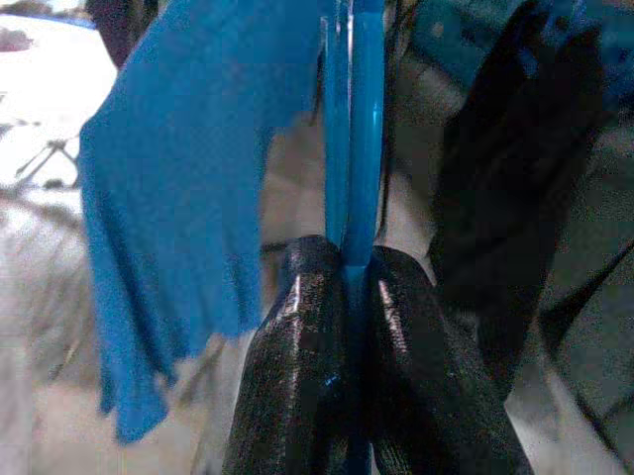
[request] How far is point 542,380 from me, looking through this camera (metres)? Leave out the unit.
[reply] 0.957
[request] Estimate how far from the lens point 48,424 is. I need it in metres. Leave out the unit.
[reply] 0.730
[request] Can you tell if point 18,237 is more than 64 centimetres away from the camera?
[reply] Yes.
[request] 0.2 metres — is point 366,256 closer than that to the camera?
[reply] Yes.
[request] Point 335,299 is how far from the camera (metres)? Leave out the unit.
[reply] 0.070
